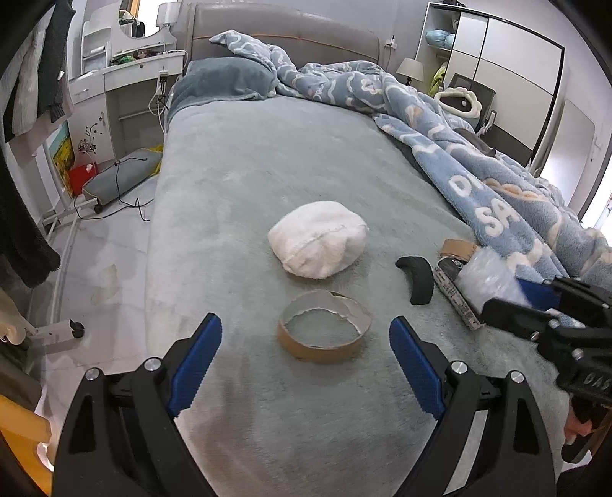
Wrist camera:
Not the pixel distance, the real one: how far is the spot at x=387, y=343 from the spot at x=393, y=253, in cm? 9.6 centimetres
What's the camera's distance to the spot at x=329, y=342, in cm? 14.5 centimetres
At what distance from the camera does the spot at x=435, y=197 appear, in cm? 32.3 centimetres
Determine the distance from the spot at x=435, y=197 to the spot at x=157, y=149. I need it in cm. 144.7 centimetres
Looking at this photo, is the spot at x=447, y=367 or the spot at x=328, y=166 farther from where the picture was taken? the spot at x=328, y=166
Is the spot at x=157, y=149 nearer than 300 centimetres to the camera or not? yes
Measured from the camera, is the spot at x=393, y=253 farther than the spot at x=387, y=343? yes
